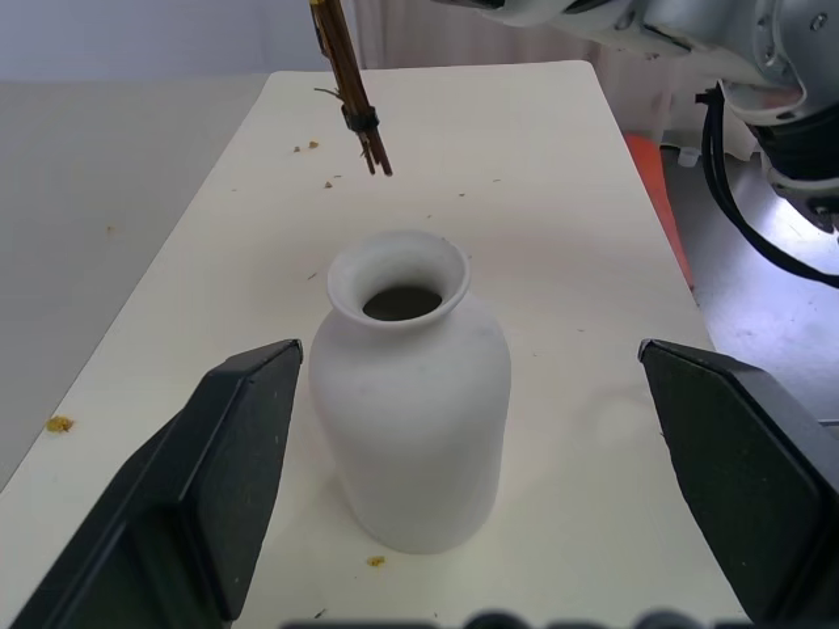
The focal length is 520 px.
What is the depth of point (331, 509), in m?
0.248
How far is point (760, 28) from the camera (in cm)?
19.4
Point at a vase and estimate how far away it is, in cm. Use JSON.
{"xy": [413, 408], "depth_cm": 16.6}
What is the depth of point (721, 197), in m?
0.290
